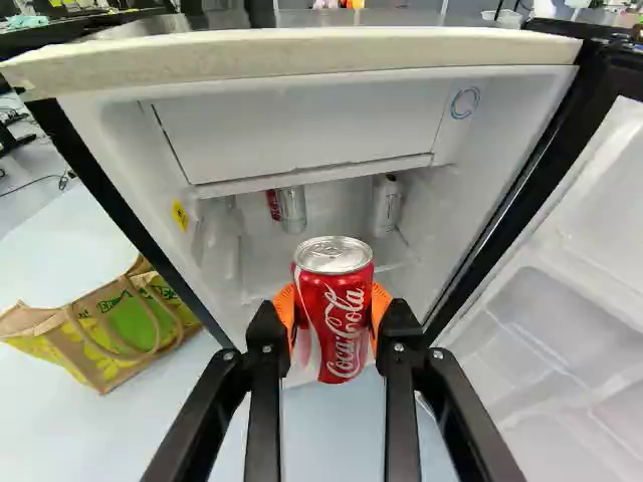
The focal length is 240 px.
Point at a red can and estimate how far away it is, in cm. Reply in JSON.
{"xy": [345, 327], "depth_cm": 16.4}
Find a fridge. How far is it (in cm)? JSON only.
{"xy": [301, 52], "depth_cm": 16.3}
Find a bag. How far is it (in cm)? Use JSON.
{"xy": [111, 336], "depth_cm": 68.3}
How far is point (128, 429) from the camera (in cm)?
65.3
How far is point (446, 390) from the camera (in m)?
0.106
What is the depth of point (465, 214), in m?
0.382
